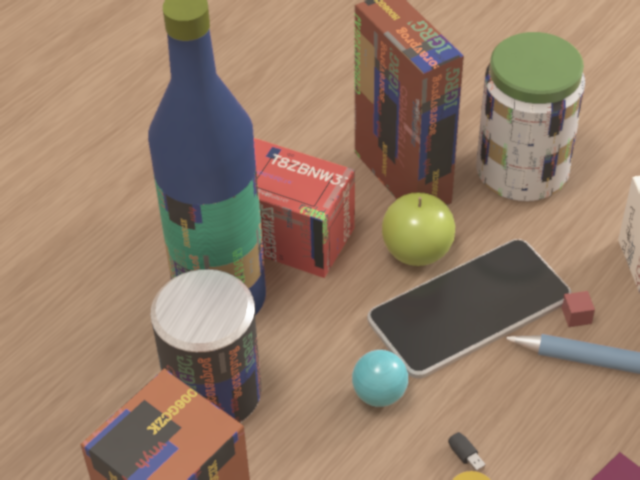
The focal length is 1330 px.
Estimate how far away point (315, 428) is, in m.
1.012
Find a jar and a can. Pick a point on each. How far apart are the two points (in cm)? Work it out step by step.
Jar: at (529, 115), depth ≈ 107.8 cm
Can: at (210, 338), depth ≈ 93.3 cm
Gap across the image ≈ 29.8 cm
Depth gap = 107.8 - 93.3 = 14.5 cm
Straight-line distance = sqrt(gap across the image^2 + depth gap^2) = sqrt(29.8^2 + 14.5^2) = 33.1 cm
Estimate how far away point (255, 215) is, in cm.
100.7
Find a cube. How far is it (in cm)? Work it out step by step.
Location: (578, 309)
Opposite edges: (576, 292), (580, 325)
Size in pixels = sqrt((580 - 576)^2 + (325 - 292)^2) = 33 px
Actual size ≈ 2.6 cm
Depth = focal length * actual size / size in pixels = 1330 * 2.6 / 33 = 104.8 cm
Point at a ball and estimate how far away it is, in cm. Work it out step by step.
Location: (379, 378)
Opposite edges: (380, 350), (380, 406)
Size in pixels = 406 - 350 = 56 px
Actual size ≈ 4.2 cm
Depth = focal length * actual size / size in pixels = 1330 * 4.2 / 56 = 99.8 cm
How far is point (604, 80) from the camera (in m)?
1.260
